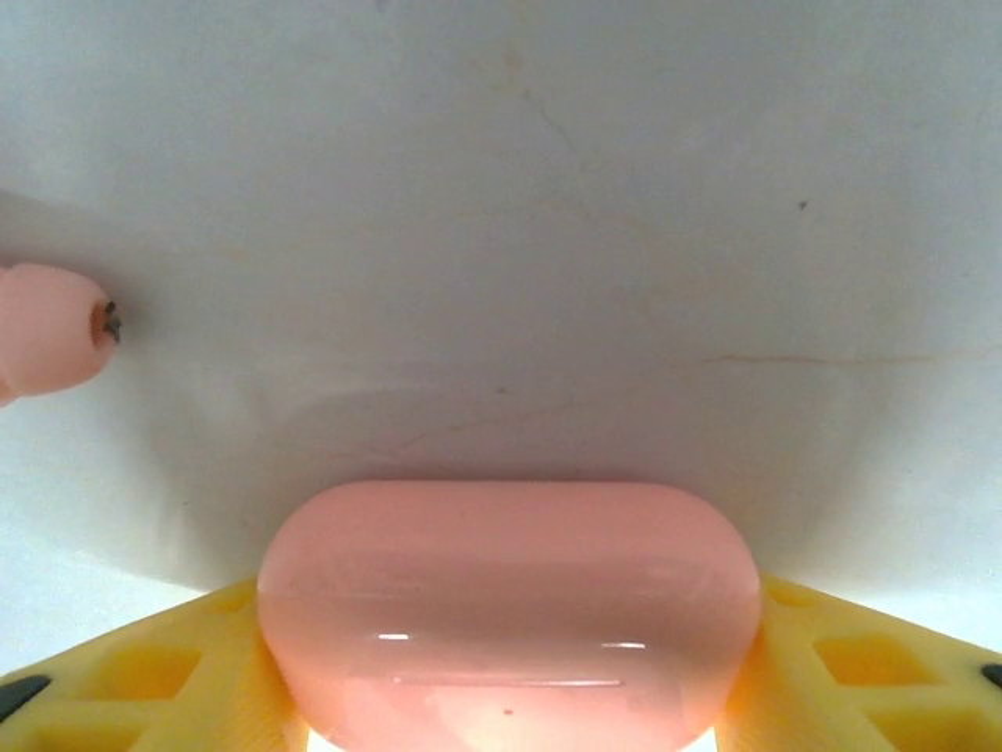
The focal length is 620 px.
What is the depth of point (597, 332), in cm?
6.6
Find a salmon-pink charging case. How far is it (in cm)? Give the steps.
Location: (443, 618)
Edges: (260, 617), (758, 617)
Apparent span = 758 - 260 = 498 px
True span ≈ 5.5 cm
Distance from the camera = focal length * true span / apparent span = 620 * 5.5 / 498 = 6.8 cm
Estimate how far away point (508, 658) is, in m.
0.065
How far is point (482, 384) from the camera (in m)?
0.070
